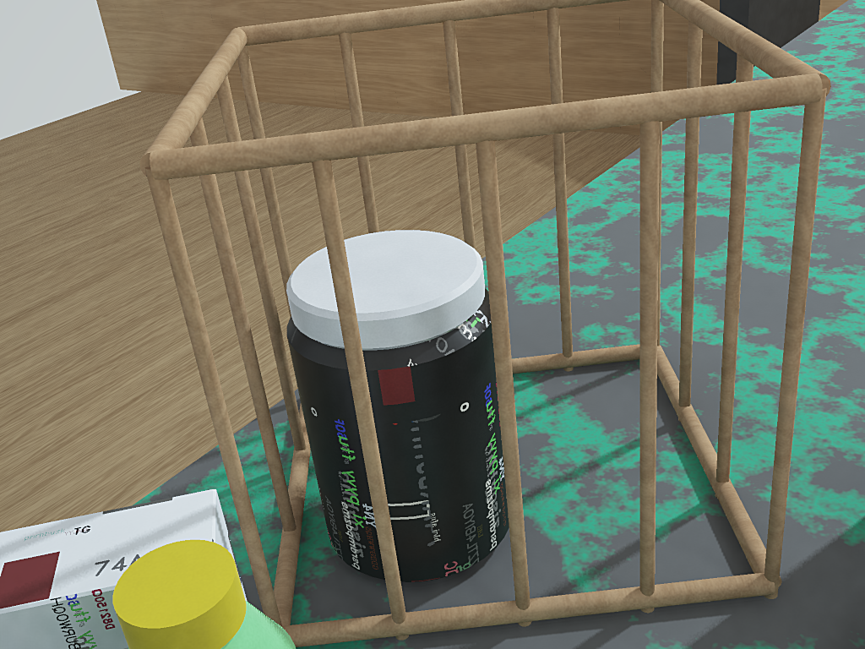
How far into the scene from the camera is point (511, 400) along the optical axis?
307mm

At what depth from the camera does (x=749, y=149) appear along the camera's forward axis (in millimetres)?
775

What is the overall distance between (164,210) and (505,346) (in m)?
0.11

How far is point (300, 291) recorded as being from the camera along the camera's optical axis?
0.34 m

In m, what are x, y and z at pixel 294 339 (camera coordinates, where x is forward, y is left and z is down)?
(0.349, 0.051, 0.005)

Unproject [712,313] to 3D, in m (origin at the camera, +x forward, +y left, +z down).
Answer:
(0.547, -0.164, -0.007)

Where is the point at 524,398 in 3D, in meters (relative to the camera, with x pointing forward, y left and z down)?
(0.490, -0.048, 0.039)

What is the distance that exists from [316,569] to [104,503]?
168.8cm

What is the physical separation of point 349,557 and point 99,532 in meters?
0.12

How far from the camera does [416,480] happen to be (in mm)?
350

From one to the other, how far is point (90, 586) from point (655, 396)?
0.600 feet

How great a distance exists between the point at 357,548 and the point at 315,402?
6.8cm

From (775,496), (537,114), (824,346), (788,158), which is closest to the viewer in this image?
(537,114)

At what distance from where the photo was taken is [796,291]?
292mm

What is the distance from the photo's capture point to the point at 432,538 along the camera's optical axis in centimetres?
36.4

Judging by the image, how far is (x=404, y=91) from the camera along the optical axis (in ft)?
13.53

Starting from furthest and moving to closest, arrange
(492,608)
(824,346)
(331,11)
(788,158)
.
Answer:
1. (331,11)
2. (788,158)
3. (824,346)
4. (492,608)

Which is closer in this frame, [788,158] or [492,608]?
[492,608]

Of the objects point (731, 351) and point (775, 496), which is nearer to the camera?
point (775, 496)

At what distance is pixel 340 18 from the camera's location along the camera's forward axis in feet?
1.36

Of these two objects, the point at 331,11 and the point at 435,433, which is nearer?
the point at 435,433

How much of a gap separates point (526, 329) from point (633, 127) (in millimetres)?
3215

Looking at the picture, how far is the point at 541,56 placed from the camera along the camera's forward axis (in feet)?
12.05
